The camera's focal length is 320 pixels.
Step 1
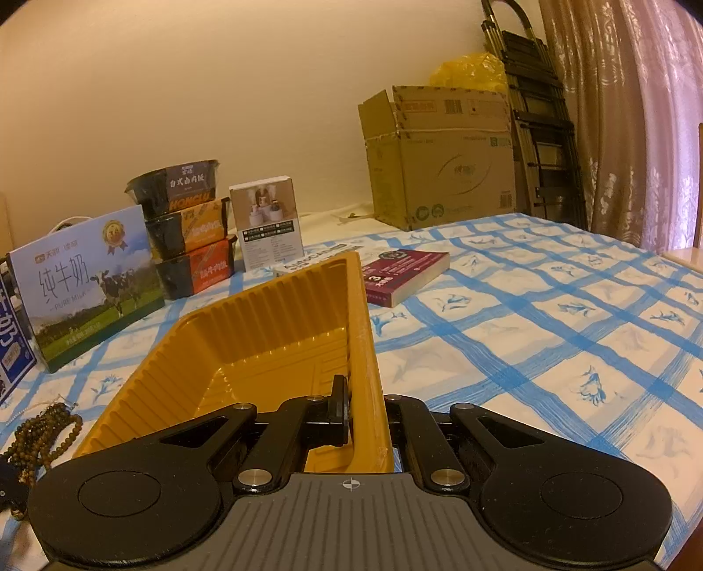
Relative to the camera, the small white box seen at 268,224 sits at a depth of 66.2 centimetres.
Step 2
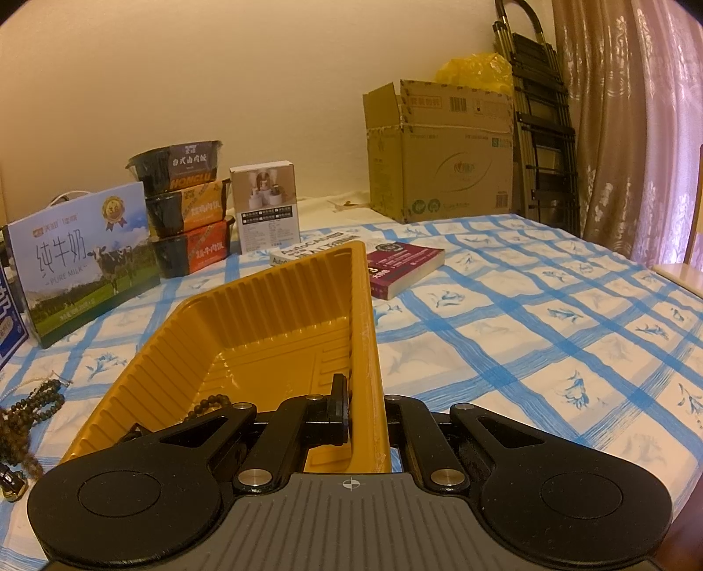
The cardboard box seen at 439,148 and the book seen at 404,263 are 48.6 centimetres apart.
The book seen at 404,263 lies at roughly 51.1 centimetres from the camera.
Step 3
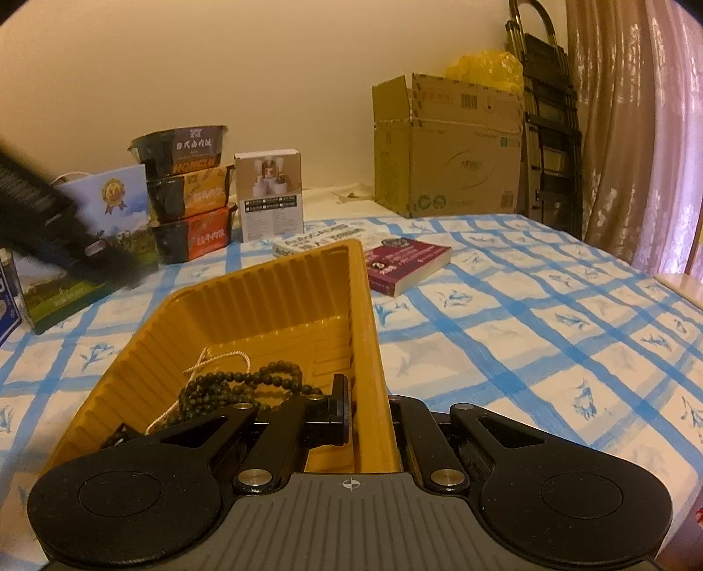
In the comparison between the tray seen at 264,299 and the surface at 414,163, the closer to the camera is the tray seen at 264,299.
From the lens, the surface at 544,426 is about 22.1 centimetres away.
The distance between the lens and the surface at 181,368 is 24.7 centimetres.
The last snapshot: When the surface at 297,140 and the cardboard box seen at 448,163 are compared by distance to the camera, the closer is the cardboard box seen at 448,163.
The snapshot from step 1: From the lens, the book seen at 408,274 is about 47.8 centimetres away.
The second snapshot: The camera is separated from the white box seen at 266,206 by 65.4 centimetres.
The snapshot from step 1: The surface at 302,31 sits 98.0 centimetres from the camera.
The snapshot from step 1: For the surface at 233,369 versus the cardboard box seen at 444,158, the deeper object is the cardboard box seen at 444,158.
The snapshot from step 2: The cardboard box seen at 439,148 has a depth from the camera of 80.2 centimetres.
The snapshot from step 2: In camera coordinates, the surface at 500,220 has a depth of 87.4 centimetres.
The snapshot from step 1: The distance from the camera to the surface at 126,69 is 82.0 centimetres.
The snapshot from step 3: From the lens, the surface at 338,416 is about 9.4 centimetres away.
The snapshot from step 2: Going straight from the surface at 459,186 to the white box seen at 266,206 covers 54.9 centimetres.
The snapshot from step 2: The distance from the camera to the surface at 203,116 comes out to 99.8 centimetres.
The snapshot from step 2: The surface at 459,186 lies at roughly 86.6 centimetres from the camera.
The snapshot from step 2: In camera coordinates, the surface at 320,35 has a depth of 98.6 centimetres.
